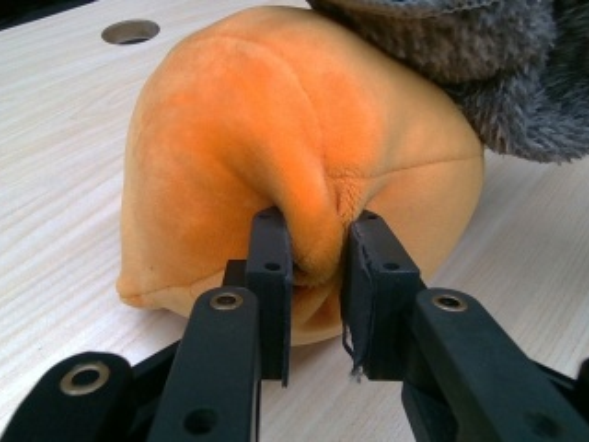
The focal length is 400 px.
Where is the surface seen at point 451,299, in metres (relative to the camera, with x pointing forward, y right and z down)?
(0.073, 0.028, 0.014)

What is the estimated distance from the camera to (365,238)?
89 mm

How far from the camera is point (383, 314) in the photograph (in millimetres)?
78

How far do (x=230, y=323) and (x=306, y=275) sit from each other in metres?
0.033

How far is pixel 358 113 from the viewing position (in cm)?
11.1

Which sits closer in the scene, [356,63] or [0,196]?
[356,63]

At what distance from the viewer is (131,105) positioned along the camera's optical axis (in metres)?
0.269

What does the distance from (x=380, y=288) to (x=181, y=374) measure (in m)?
0.040

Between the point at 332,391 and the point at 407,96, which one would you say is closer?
the point at 407,96

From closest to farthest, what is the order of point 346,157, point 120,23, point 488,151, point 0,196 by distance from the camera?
point 346,157, point 0,196, point 488,151, point 120,23

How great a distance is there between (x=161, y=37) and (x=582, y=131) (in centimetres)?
31.6

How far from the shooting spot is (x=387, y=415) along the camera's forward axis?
0.480ft

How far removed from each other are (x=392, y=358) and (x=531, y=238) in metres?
0.158

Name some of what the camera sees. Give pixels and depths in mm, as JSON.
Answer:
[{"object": "grey cloth", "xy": [525, 63], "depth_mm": 129}, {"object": "orange plush", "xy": [258, 118], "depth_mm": 101}]

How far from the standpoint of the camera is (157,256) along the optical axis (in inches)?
4.72

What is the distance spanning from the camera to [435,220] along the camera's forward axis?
0.397 feet

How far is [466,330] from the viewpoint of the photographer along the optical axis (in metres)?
0.065

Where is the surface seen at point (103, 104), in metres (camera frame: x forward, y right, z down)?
(0.271, -0.132, -0.081)
